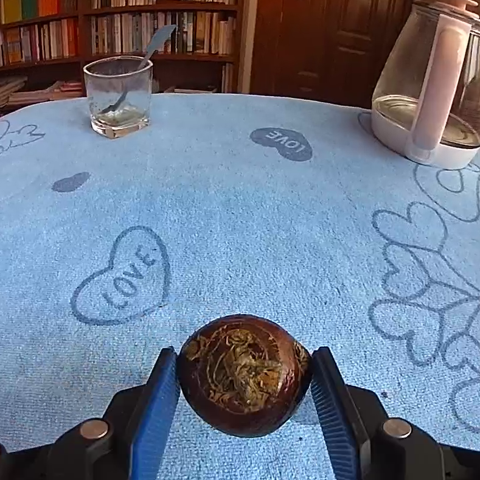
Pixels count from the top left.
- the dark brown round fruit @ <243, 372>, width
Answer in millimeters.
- 40 mm.
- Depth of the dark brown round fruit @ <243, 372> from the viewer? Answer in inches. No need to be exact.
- 4 in.
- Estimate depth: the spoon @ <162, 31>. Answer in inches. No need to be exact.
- 12 in.
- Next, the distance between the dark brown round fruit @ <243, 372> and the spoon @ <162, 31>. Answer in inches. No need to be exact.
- 13 in.
